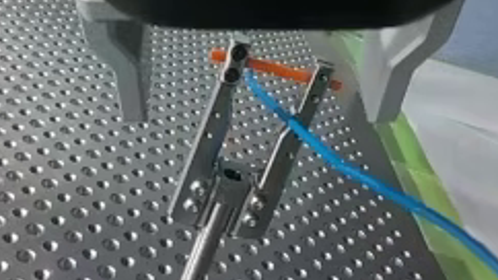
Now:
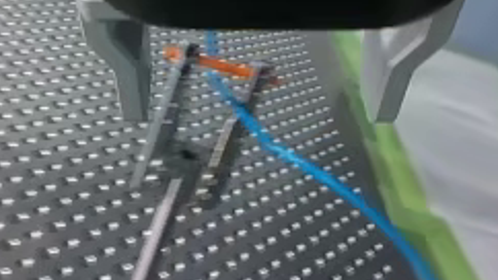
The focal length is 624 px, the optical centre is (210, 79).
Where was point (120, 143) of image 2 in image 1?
[135, 169]
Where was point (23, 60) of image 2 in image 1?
[30, 85]
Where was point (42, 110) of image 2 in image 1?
[51, 136]
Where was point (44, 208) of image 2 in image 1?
[55, 243]
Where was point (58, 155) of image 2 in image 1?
[69, 184]
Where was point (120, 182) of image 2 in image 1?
[136, 211]
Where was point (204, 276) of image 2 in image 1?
out of view
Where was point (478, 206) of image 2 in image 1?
out of view
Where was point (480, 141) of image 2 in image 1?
out of view
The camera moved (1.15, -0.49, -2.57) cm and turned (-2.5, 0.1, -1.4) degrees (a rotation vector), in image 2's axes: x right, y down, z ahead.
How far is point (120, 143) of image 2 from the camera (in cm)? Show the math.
In image 1: (135, 169)
Lens distortion: small
With the camera's turn undone = (135, 169) rotated by (2.5, -0.1, 1.4) degrees = (132, 140)
Shift in x = 132 - 120 = 12 px
Pixels from centre = 132 - 210 = -78 px
Depth = (focal length * move right - pixels from centre * move ahead) / shift = (624 * 1.15 - (-78) * (-2.57)) / 12 = (717.6 - 200.46) / 12 = 517.14 / 12 = 43.1 cm
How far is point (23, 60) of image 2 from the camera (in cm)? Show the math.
In image 1: (30, 85)
Lens distortion: small
With the camera's turn undone = (30, 85) rotated by (2.5, -0.1, 1.4) degrees = (29, 53)
Shift in y = 53 - 60 = -7 px, too small to triangulate
Depth by eye ~ 48.4 cm
